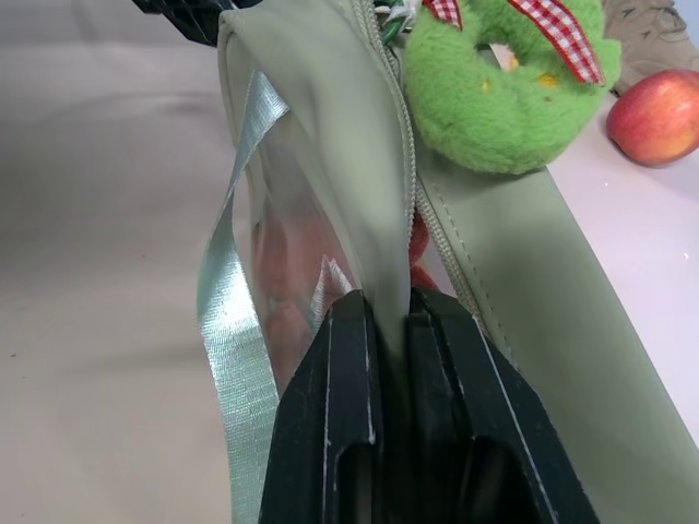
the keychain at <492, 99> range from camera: 103 millimeters
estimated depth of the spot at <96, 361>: 204 millimeters
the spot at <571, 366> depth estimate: 93 millimeters
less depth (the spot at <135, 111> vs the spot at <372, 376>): The spot at <372, 376>
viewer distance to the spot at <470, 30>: 111 millimeters
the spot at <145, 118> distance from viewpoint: 298 millimeters
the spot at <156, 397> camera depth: 199 millimeters
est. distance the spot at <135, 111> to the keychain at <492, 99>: 276 millimeters
